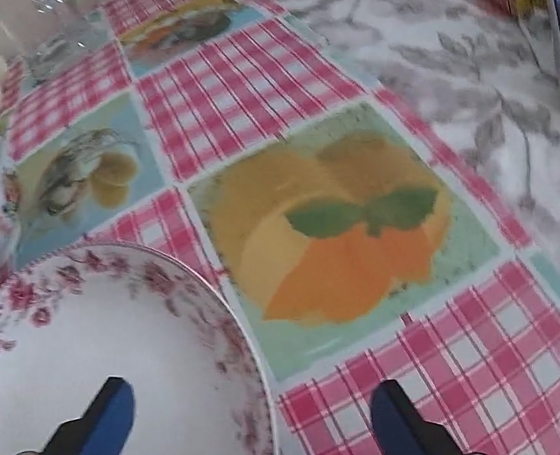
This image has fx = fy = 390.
Operator: What's the z-distance of the surface at column 48, row 342 from the camera?
Robot: The distance from the camera to the surface at column 48, row 342 is 6.5 inches.
Operator: Which is farther out, the surface at column 340, row 43 or the surface at column 183, row 294?
Robot: Measured from the camera, the farther of the surface at column 340, row 43 and the surface at column 183, row 294 is the surface at column 340, row 43.
Operator: The surface at column 359, row 275 and the surface at column 73, row 445: which one is nearer to the camera?
Robot: Comparing the surface at column 359, row 275 and the surface at column 73, row 445, the smaller distance from the camera belongs to the surface at column 73, row 445.
Operator: Is the surface at column 521, row 399 nearer to the camera than the surface at column 399, row 252, or the other way round?
Robot: Measured from the camera, the closer of the surface at column 399, row 252 and the surface at column 521, row 399 is the surface at column 521, row 399.
Operator: Let me check the distance from the surface at column 399, row 252 to the surface at column 73, row 445.
Robot: Straight-line distance, the surface at column 399, row 252 to the surface at column 73, row 445: 5.6 inches.
Operator: In three-dimensional space, how far apart are the surface at column 340, row 43 and the surface at column 359, row 275?
Robot: The surface at column 340, row 43 and the surface at column 359, row 275 are 7.0 inches apart.
